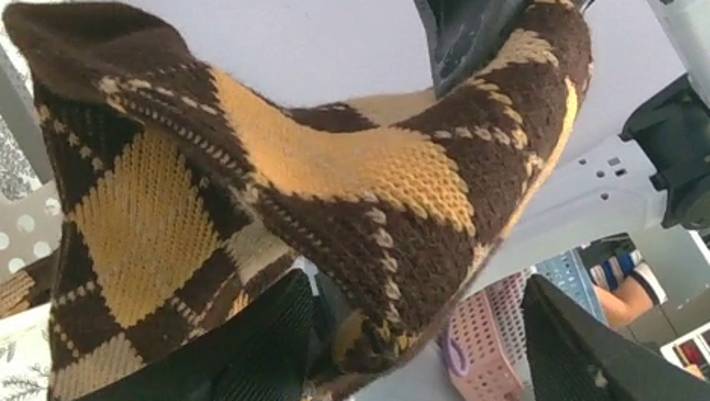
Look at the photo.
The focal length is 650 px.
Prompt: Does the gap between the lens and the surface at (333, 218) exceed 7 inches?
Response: no

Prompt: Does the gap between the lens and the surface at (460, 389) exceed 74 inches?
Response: no

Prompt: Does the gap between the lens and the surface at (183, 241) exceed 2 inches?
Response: yes

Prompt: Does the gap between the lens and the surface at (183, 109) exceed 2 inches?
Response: yes

